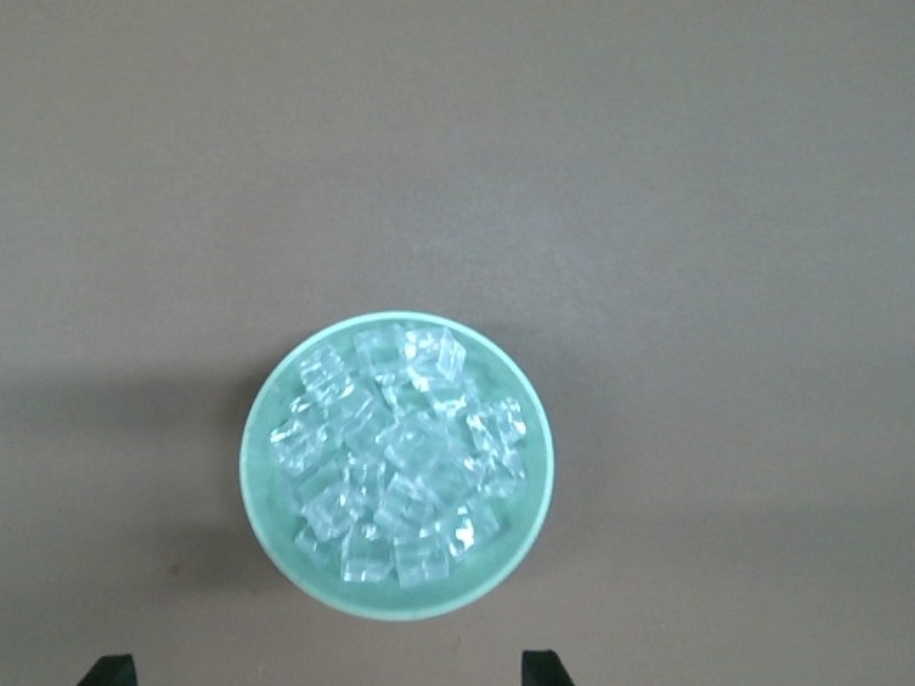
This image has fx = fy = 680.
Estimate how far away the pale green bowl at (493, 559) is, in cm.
29.0
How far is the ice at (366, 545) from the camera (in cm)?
30.4
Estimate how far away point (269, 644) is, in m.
0.356
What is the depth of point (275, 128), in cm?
32.0
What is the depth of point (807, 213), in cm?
32.4
